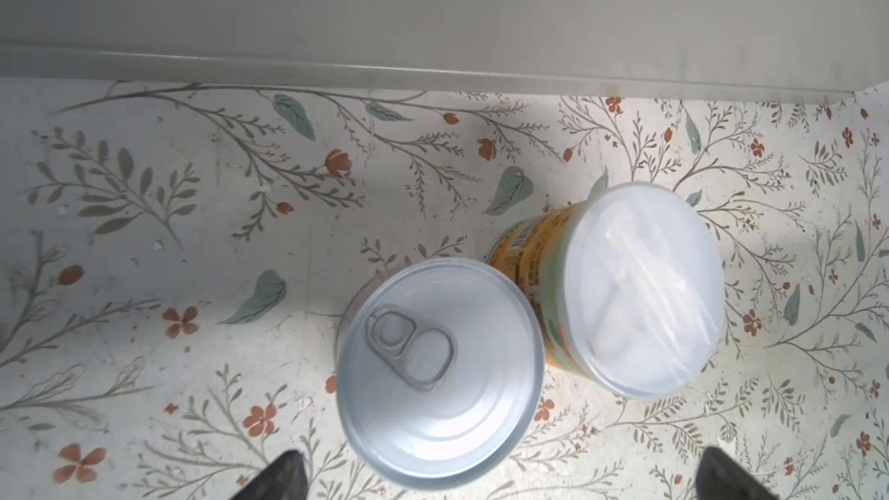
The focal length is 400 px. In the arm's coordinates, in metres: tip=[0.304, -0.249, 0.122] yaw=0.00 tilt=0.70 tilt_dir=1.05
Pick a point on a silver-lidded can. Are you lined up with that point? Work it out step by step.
Silver-lidded can: at (438, 351)
Where the gripper would land if lowered vertically: (440, 419)
Offset right in the image ≈ -0.002 m
Offset up in the image ≈ 0.021 m
Image right, in the arm's axes = (cos(yaw), sin(yaw)) = (cos(0.00), sin(0.00)) = (1.000, 0.000)
Image up, in the arm's axes = (-sin(yaw), cos(yaw)) = (0.000, 1.000)
Move = offset right × image right + offset up × image up = -0.002 × (1.000, 0.000) + 0.021 × (0.000, 1.000) = (-0.002, 0.021) m
Goal = tip + move = (0.304, -0.249) + (-0.002, 0.021) = (0.302, -0.228) m
Length of the move = √((-0.002)² + 0.021²) = 0.021 m
Lined up (within 0.02 m)? 0.021 ≥ 0.02, so no
